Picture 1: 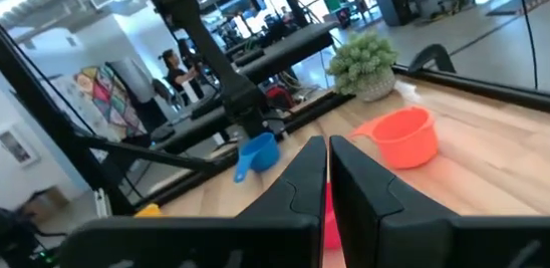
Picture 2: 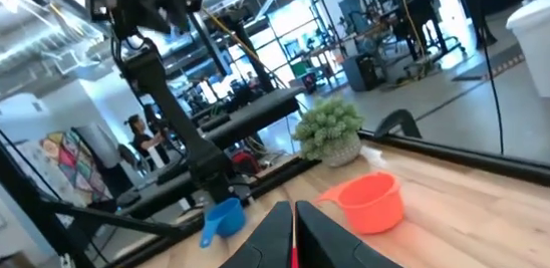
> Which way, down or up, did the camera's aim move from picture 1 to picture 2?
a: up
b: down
a
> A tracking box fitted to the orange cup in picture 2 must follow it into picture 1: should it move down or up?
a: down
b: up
b
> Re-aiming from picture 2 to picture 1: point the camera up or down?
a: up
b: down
b
